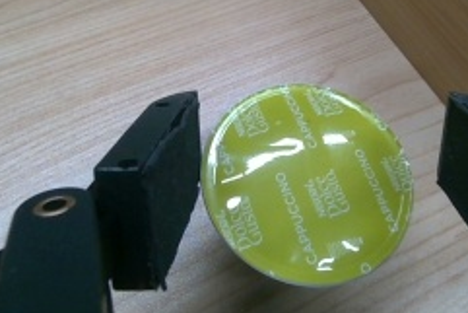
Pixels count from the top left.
**How far should the jaws open to grab the yellow-green cappuccino capsule at (x=309, y=181)?**
Roughly 4.4 centimeters

**What depth would a depth sensor at the camera report for the yellow-green cappuccino capsule at (x=309, y=181)?**
Roughly 8.6 centimeters

